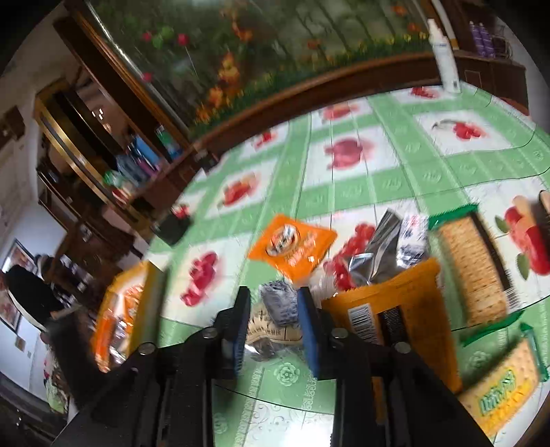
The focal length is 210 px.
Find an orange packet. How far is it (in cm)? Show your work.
Location: (293, 246)
Opposite edges: (279, 270), (304, 223)
Span in pixels = √((304 - 279)² + (270 - 223)²) = 53 px
Actual span ≈ 5.7 cm
Depth = focal length · actual span / span in pixels = 210 · 5.7 / 53 = 22.6 cm
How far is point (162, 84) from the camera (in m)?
0.99
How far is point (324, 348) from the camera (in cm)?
7.1
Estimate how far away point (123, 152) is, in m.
1.38
